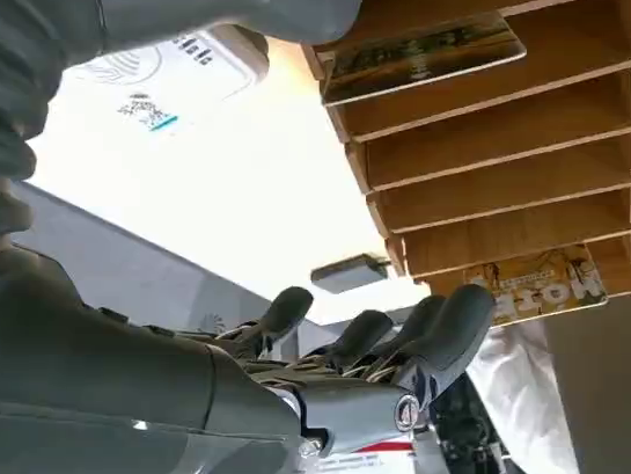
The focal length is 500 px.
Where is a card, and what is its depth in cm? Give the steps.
Location: (390, 74)
Edge pixels: (328, 80), (513, 34)
Apparent span = √((513 - 328)² + (80 - 34)²) = 191 px
Real span ≈ 5.3 cm
Distance from the camera = focal length × real span / apparent span = 500 × 5.3 / 191 = 13.9 cm
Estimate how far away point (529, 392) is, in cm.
80.3
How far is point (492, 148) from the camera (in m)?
0.190
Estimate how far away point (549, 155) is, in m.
0.204
